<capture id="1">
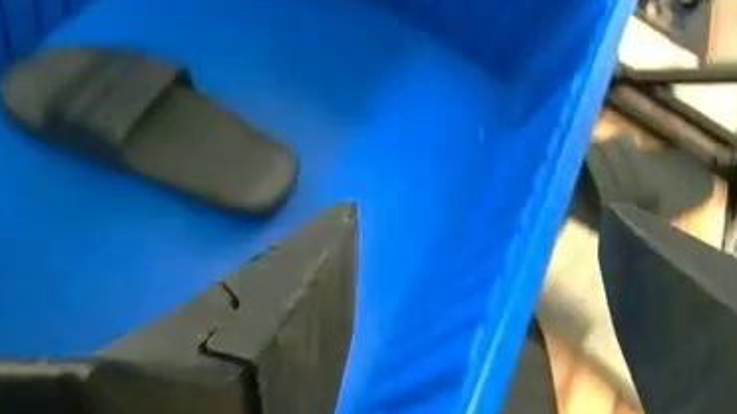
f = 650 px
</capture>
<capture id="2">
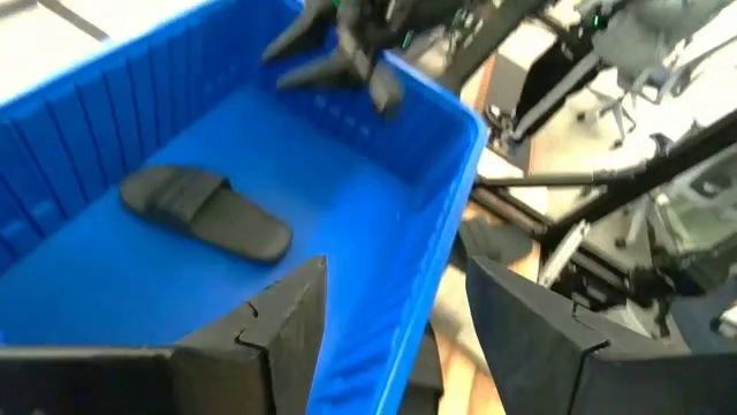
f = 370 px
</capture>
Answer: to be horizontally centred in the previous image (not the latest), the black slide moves right.
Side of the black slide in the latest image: left.
